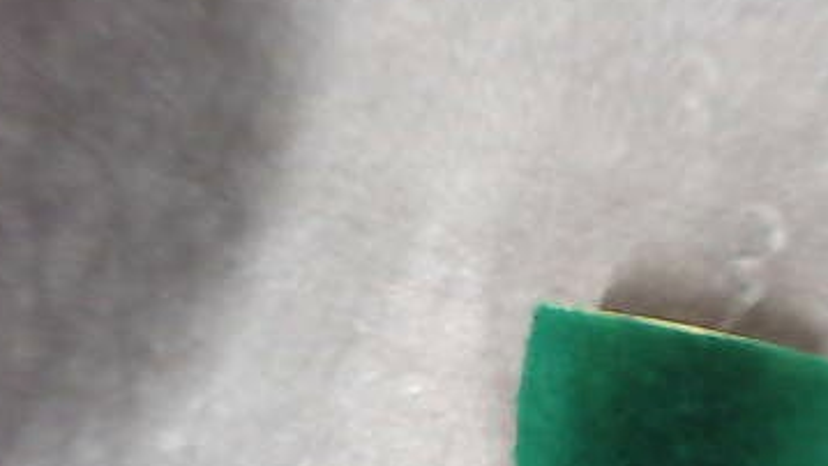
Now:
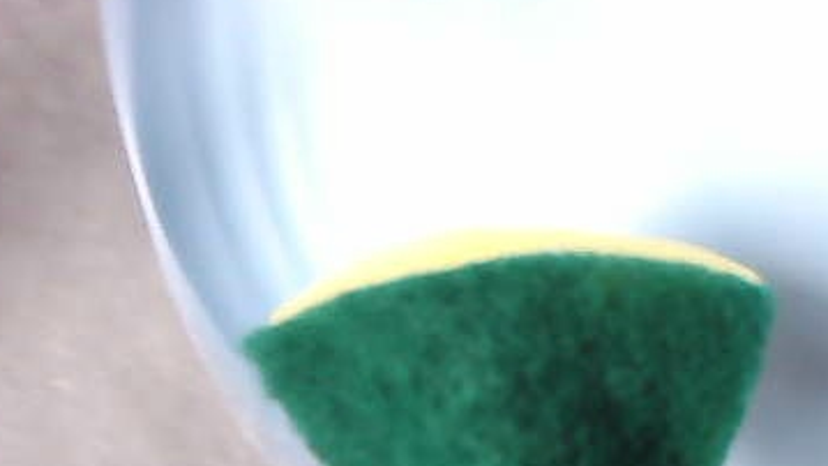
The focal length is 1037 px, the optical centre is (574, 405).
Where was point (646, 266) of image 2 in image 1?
moved
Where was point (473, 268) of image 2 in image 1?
moved
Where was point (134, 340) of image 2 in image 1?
out of view
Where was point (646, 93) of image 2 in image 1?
out of view
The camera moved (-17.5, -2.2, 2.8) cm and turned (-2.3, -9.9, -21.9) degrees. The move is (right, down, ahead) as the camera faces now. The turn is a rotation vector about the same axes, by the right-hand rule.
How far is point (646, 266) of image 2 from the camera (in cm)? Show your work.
In image 1: it moved, so can't triangulate
Depth by eye ≈ 12.7 cm
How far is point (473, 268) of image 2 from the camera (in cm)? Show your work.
In image 1: it moved, so can't triangulate
Depth by eye ≈ 12.2 cm
